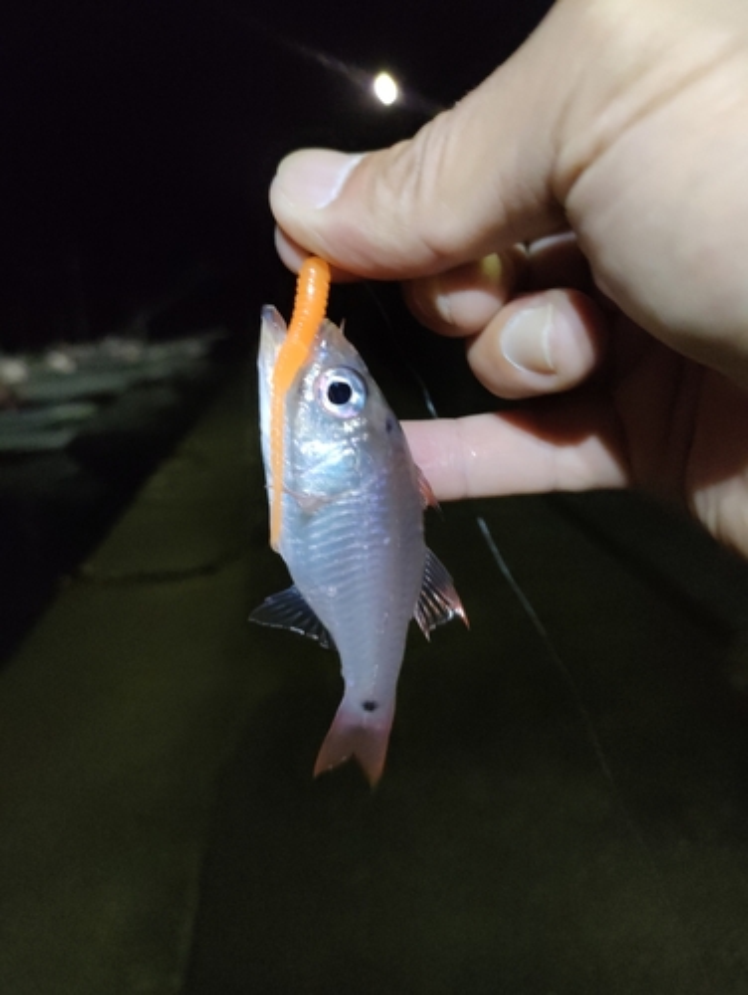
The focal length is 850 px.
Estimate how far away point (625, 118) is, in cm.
13.0
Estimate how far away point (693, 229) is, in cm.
13.4
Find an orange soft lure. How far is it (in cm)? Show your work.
Pixel: (291, 367)
Edges: (271, 546), (315, 257)
Apparent size = sqrt((315 - 271)^2 + (546 - 257)^2) = 292 px
Real size ≈ 5.1 cm
Distance = focal length * real size / apparent size = 850 * 5.1 / 292 = 14.8 cm
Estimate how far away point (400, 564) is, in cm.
15.1
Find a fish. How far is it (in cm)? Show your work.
Pixel: (343, 520)
Edges: (303, 265), (378, 779)
Apparent size = sqrt((378 - 303)^2 + (779 - 265)^2) = 519 px
Real size ≈ 9.2 cm
Distance = focal length * real size / apparent size = 850 * 9.2 / 519 = 15.1 cm
